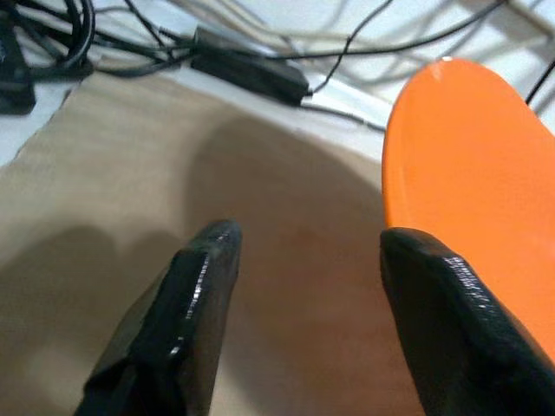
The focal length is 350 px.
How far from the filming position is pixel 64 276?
5.46 inches

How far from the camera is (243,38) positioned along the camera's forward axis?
1.298 feet

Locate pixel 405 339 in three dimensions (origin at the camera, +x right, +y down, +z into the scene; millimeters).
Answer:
(31, 31, 85)

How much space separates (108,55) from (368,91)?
0.334 meters

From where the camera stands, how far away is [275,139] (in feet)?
1.044

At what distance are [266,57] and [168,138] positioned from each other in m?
0.197

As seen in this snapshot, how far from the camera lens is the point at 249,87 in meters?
0.386

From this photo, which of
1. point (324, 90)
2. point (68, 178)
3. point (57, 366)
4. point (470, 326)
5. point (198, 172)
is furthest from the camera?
point (324, 90)

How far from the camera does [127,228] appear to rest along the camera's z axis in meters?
0.170

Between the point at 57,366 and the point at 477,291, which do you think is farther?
the point at 57,366

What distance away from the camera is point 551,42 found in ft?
1.525

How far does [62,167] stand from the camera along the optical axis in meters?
0.182

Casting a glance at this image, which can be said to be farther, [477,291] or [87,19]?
[87,19]

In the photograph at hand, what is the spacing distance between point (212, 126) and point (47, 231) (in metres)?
0.164

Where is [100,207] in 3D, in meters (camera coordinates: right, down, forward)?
(-0.088, -0.002, 0.173)

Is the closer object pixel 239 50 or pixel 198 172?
pixel 198 172

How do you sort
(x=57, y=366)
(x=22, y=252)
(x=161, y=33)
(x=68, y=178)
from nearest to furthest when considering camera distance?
1. (x=57, y=366)
2. (x=22, y=252)
3. (x=68, y=178)
4. (x=161, y=33)

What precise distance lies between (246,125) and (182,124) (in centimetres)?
6.7

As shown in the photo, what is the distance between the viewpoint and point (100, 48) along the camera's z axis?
0.279 m

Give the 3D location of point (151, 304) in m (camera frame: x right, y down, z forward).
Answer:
(-0.023, 0.017, 0.064)

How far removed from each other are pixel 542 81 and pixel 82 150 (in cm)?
49.0

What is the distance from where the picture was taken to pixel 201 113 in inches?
11.58

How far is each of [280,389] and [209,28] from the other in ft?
1.243
